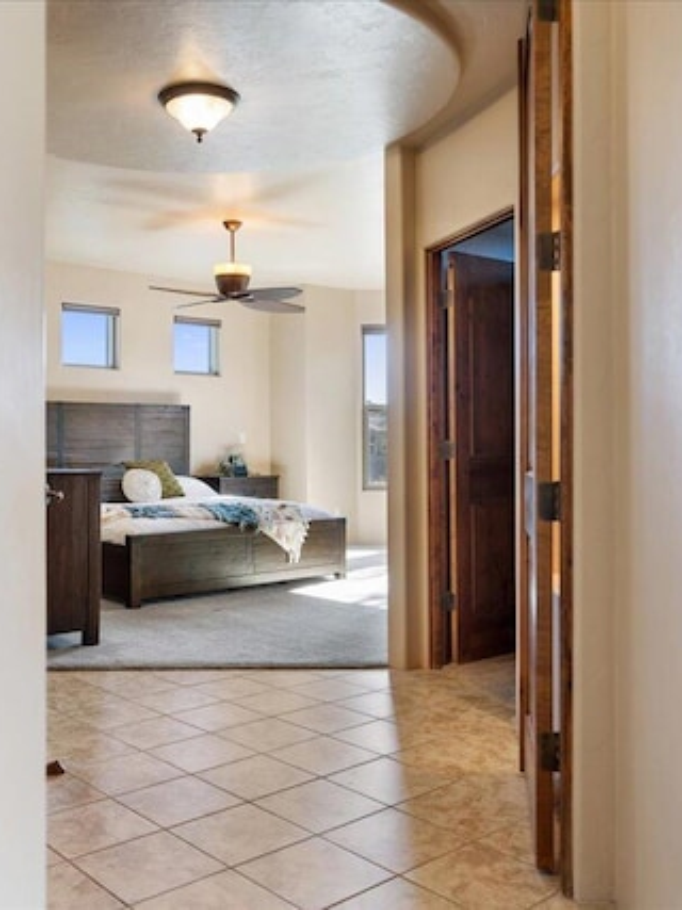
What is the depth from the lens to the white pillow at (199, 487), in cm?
805.5
